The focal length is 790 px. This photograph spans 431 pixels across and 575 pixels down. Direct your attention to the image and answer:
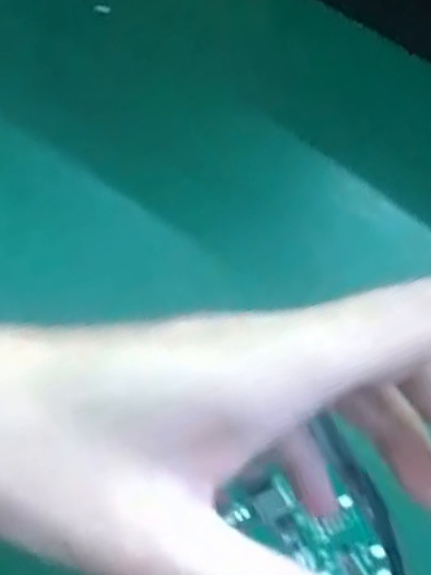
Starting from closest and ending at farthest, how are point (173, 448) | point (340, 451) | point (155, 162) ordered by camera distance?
point (173, 448), point (340, 451), point (155, 162)

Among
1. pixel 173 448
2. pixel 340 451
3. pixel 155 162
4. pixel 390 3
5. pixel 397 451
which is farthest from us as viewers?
pixel 155 162

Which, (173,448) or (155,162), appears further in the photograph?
(155,162)

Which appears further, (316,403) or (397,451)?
(397,451)

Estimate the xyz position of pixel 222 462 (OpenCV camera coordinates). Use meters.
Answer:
(0.001, 0.035, 0.158)

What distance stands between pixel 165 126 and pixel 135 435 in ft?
1.18

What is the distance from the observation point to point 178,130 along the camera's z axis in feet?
1.60

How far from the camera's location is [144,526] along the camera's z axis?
0.478 feet

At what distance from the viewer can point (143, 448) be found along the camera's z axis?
15.1 cm

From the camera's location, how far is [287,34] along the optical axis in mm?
442

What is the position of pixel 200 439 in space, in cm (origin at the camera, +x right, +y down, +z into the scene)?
(-0.3, 2.9, 15.2)

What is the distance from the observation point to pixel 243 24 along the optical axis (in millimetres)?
441

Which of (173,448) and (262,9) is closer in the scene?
(173,448)

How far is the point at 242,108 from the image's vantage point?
472 mm

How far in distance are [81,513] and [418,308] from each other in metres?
0.08

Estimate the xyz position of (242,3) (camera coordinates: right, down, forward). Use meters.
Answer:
(0.013, -0.150, 0.433)

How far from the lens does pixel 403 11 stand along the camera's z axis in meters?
0.43

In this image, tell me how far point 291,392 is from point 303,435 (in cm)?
7.1

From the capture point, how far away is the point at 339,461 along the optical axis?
299 mm

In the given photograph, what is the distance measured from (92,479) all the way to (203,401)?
0.086 feet

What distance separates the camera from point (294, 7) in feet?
1.42

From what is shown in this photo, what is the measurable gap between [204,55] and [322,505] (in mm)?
296

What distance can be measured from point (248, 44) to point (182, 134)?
2.64 inches
